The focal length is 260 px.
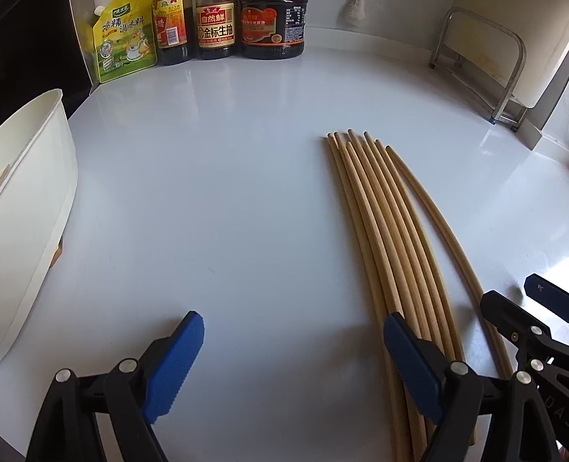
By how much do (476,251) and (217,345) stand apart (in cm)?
18.4

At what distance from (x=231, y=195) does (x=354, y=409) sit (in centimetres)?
14.6

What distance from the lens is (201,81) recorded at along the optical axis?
278 millimetres

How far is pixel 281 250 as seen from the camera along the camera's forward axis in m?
0.144

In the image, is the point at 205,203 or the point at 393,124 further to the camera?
the point at 393,124

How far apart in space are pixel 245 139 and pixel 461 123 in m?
0.283

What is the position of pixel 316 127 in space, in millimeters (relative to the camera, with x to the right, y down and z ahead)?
(28, -93, 215)

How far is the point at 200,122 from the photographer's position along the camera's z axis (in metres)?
0.218

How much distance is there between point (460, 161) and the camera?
0.678 feet

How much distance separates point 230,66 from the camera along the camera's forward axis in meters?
0.307

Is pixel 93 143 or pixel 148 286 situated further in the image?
pixel 93 143

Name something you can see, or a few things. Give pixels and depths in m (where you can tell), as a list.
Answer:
- metal rack [486, 63]
- green pouch [122, 49]
- white counter [220, 184]: 0.172 m
- white holder [16, 225]

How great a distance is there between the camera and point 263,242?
5.80 inches

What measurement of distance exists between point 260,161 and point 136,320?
0.452 feet

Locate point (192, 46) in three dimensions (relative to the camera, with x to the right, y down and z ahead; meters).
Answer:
(-0.156, -0.312, 0.323)

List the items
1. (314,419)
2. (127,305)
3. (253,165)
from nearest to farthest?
(314,419) < (127,305) < (253,165)

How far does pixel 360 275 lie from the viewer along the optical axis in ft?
0.449

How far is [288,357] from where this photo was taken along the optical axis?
0.111 m
